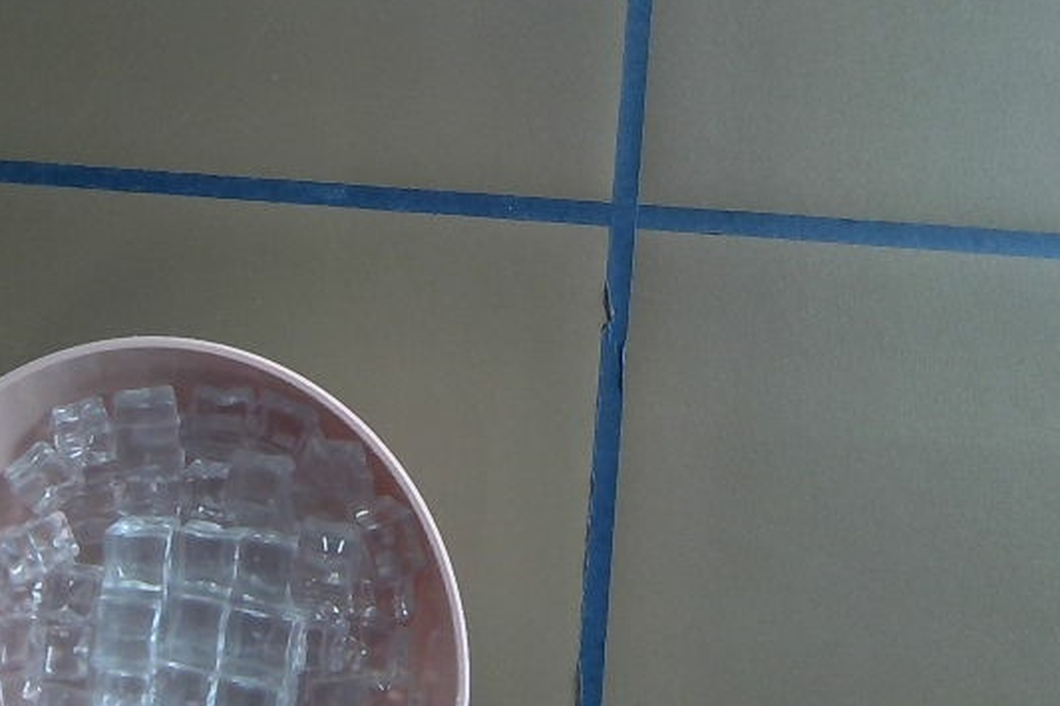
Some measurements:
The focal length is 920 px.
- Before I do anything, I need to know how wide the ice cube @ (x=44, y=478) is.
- 2.3 centimeters
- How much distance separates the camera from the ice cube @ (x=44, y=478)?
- 33.9 centimeters
